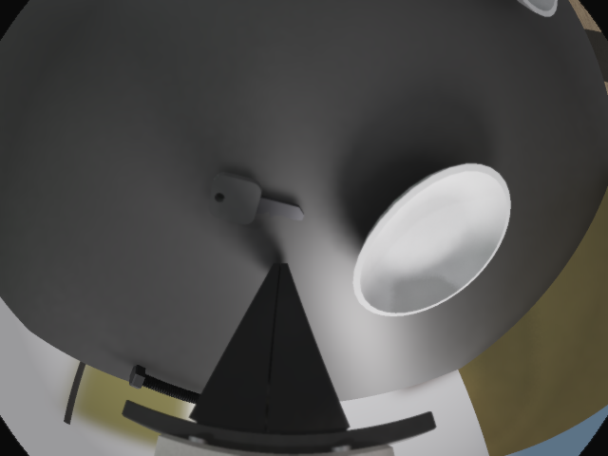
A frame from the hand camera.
**What's the z-distance of the bowl at pixel (432, 240) from the camera?
1. 8.5 inches
2. 1.9 inches
3. 4.0 inches**
3

**Give the depth of pixel (548, 236) relative to the camera.
1. 3.0 inches
2. 14.8 inches
3. 8.7 inches
4. 5.2 inches**
4

**What's the z-distance of pixel (503, 271) from the camera?
1. 15.4 inches
2. 9.4 inches
3. 5.7 inches
4. 3.4 inches**
3

**Range to pixel (341, 365)?
1. 1.9 inches
2. 7.9 inches
3. 16.1 inches
4. 3.8 inches**
2

**Compare the bolt at pixel (160, 386) with pixel (452, 232): which one is closer to the camera?
1. pixel (452, 232)
2. the bolt at pixel (160, 386)**
1

**How far is pixel (550, 241) from where the picture was taken?
1. 5.5 inches
2. 3.3 inches**
1

